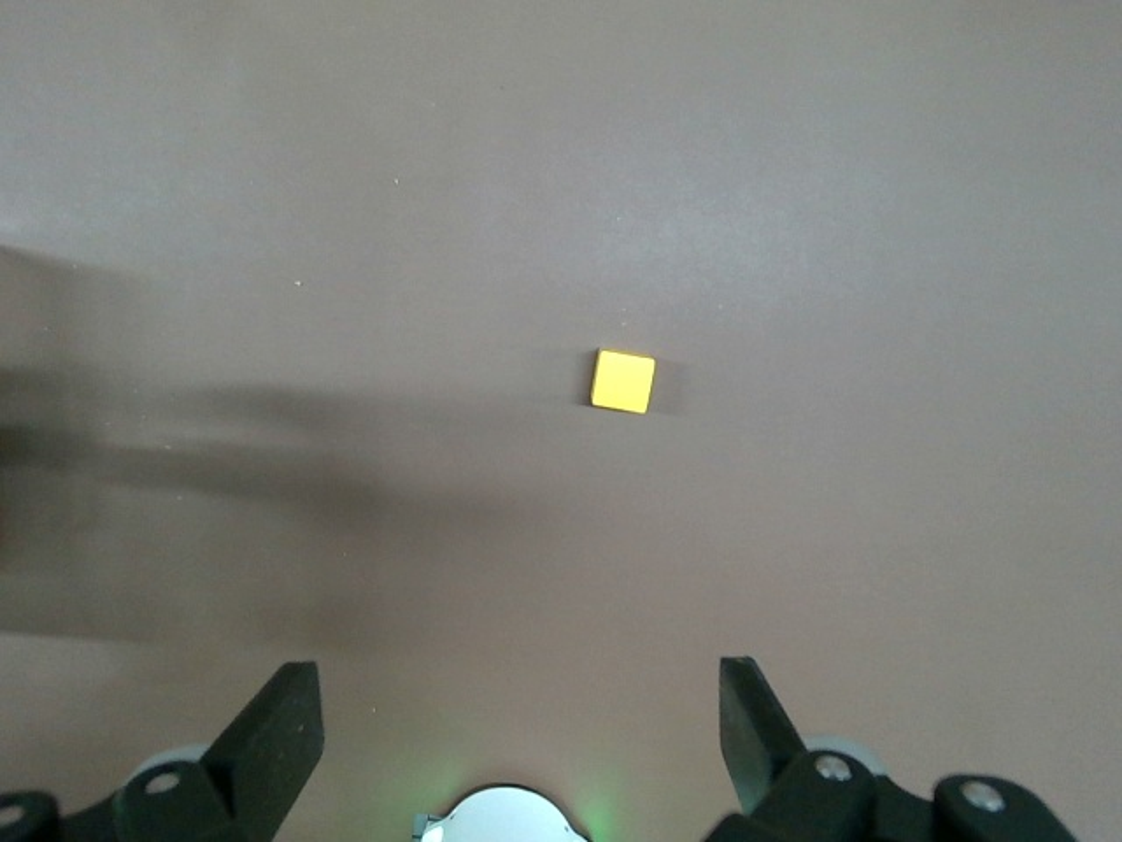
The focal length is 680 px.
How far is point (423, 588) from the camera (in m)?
0.706
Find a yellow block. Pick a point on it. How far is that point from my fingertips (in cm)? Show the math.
Where the fingertips would meet: pixel (520, 670), depth ≈ 16.4 cm
Yellow block: pixel (624, 376), depth ≈ 61.4 cm
Ahead = object depth - fingertip depth = 61.4 - 16.4 = 45.0 cm
Right of the fingertips ≈ 6.5 cm
Down from the fingertips ≈ -10.3 cm
Total distance = sqrt(ahead^2 + right^2 + down^2) = sqrt(45.0^2 + 6.5^2 + (-10.3)^2) = 46.6 cm
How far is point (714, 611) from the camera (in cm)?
70.0
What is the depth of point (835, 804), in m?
0.096
